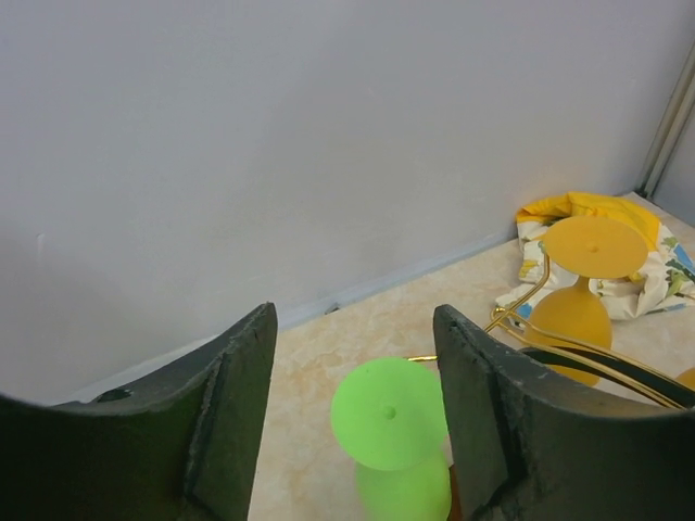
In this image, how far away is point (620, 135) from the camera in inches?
28.18

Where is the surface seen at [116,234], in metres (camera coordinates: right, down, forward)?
(-0.275, -0.031, 0.491)

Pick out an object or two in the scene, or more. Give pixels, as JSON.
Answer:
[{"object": "hanging green glass", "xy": [388, 418]}]

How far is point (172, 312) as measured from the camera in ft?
1.931

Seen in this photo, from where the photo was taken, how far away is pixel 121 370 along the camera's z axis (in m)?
0.615

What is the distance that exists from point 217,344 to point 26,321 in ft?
1.798

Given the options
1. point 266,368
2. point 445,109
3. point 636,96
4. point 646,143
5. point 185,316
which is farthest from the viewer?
point 646,143

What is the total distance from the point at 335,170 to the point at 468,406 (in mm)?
476

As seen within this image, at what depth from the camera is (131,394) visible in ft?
0.243

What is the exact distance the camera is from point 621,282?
58.3 cm

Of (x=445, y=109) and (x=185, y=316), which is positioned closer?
(x=445, y=109)

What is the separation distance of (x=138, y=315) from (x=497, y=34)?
589mm

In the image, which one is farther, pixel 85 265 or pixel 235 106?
pixel 85 265

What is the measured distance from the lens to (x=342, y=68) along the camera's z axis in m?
0.473

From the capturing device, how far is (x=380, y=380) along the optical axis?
0.922ft

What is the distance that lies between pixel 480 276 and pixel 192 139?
46.5cm

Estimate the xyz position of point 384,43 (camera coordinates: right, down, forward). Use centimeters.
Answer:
(3.6, -24.4, 47.4)

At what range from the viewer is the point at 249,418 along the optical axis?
0.111 metres
